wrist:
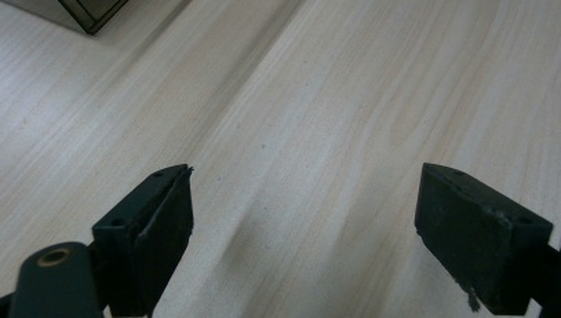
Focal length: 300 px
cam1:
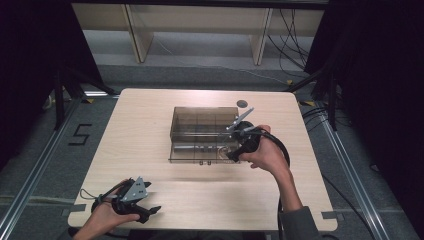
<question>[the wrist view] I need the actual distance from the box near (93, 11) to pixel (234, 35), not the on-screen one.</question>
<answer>9.3 centimetres</answer>
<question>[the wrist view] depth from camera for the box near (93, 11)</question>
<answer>18.4 centimetres</answer>
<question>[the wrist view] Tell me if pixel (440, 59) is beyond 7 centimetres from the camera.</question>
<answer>yes</answer>
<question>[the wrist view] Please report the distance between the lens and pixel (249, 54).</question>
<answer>16.5 centimetres</answer>
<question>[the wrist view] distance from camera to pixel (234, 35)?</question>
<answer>17.2 centimetres</answer>
